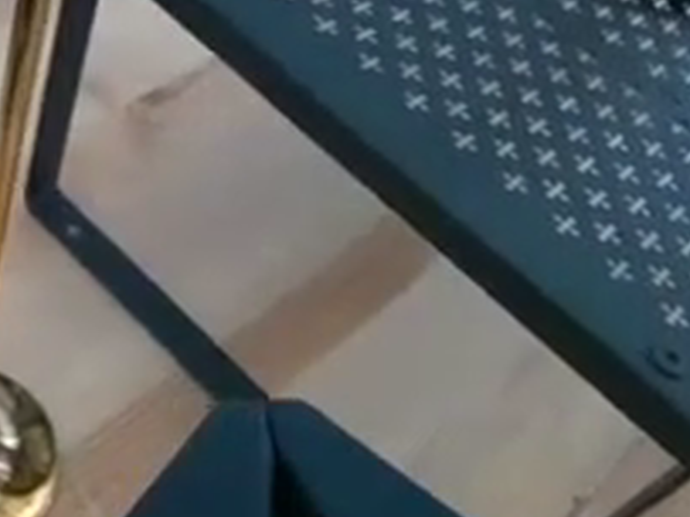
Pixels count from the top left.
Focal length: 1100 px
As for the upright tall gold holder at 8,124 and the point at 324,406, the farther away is the point at 324,406.
